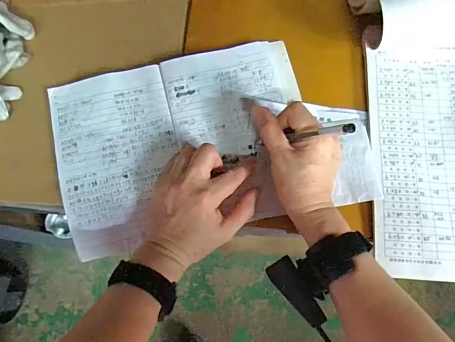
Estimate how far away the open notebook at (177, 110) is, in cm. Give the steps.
Opposite edges: (55, 154), (300, 98)
Physical size ≈ 29.7 cm
Apparent size = √((300 - 55)² + (154 - 98)²) = 251 px
Focal length ≈ 340 px
Depth = focal length × physical size / apparent size = 340 × 29.7 / 251 = 40.2 cm
